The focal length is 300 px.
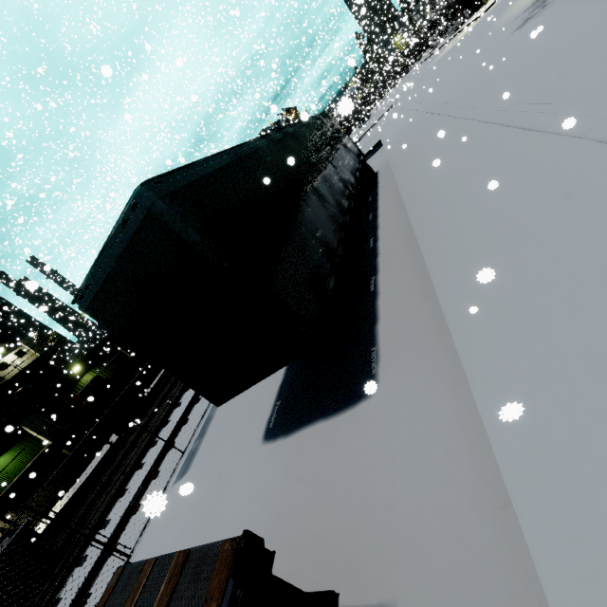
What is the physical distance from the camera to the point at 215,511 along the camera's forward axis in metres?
5.43

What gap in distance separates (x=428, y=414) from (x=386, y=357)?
140 cm

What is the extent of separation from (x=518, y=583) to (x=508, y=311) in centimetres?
218

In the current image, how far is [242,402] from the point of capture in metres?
8.05

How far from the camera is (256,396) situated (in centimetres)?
759

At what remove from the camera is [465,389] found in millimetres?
3387

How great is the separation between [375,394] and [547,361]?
92.1 inches

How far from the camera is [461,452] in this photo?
2.95m

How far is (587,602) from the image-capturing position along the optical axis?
59.7 inches

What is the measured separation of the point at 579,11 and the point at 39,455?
105 feet

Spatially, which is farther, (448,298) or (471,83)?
(471,83)

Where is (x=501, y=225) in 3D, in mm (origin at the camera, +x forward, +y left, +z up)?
(4148, -2703, 1070)

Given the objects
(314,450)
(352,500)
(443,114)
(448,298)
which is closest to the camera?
(352,500)

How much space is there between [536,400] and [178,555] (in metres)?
2.99

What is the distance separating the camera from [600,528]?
5.39 feet

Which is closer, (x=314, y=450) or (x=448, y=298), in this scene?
(x=448, y=298)

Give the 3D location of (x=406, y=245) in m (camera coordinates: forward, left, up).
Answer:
(7.21, -2.44, 1.39)

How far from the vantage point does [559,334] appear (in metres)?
2.53

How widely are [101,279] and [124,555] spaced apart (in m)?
5.35

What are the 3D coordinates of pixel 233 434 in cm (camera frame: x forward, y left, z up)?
(707, 162, -306)

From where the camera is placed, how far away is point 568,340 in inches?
96.3

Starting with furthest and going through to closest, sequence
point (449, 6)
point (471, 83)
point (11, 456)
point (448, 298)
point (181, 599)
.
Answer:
1. point (449, 6)
2. point (11, 456)
3. point (471, 83)
4. point (448, 298)
5. point (181, 599)

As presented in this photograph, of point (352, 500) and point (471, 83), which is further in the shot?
point (471, 83)
